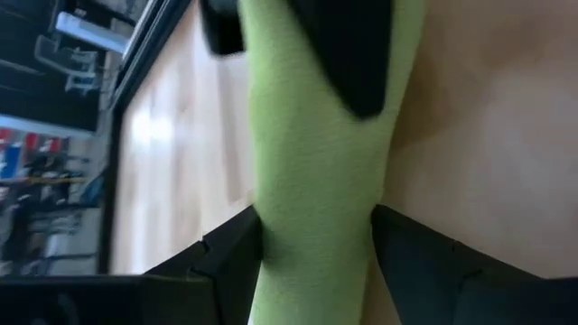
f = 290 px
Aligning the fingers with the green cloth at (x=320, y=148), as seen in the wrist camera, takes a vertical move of 3 centimeters up.
